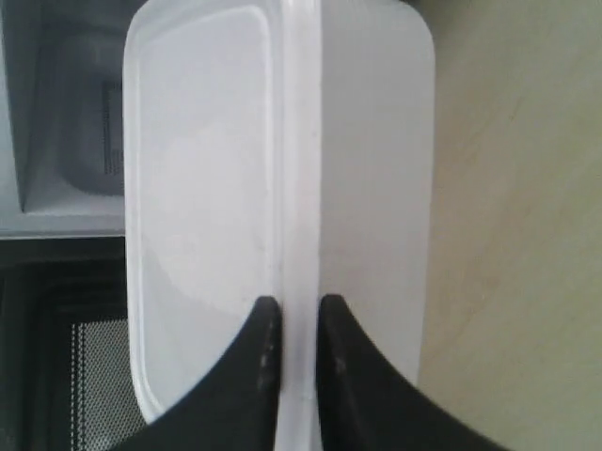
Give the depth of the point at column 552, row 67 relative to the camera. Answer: 209 mm
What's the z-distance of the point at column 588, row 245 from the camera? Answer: 194 mm
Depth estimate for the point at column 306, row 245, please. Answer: 111 mm
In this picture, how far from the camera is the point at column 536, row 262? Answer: 217 mm
